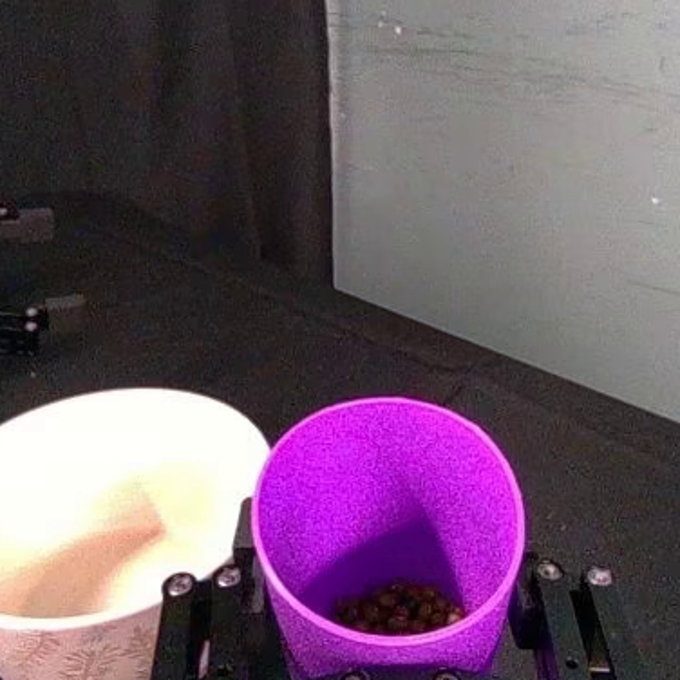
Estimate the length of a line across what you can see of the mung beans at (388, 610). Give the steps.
Actual span ≈ 3.0 cm
Edge pixels: (335, 610), (462, 610)
Apparent span = 462 - 335 = 127 px
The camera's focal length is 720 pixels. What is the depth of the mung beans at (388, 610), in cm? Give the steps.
Depth = focal length × actual span / apparent span = 720 × 3.0 / 127 = 17.0 cm
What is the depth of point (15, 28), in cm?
78.2
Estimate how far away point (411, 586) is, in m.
0.171
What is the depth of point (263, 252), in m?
0.985
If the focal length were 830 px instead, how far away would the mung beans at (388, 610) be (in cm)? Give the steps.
Depth = focal length × actual span / apparent span = 830 × 3.0 / 127 = 19.6 cm
